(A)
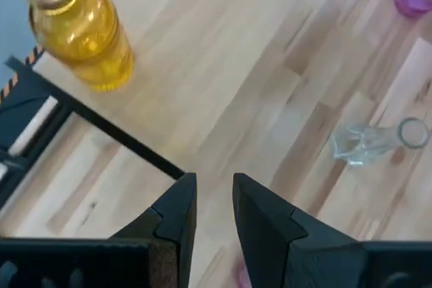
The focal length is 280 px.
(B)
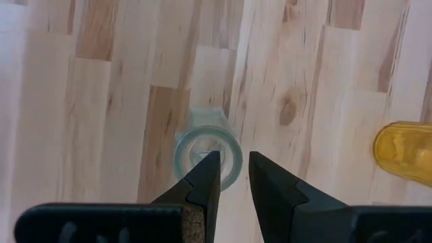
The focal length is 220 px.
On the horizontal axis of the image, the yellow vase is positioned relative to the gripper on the right.
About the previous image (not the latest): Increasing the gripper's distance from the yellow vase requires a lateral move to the right.
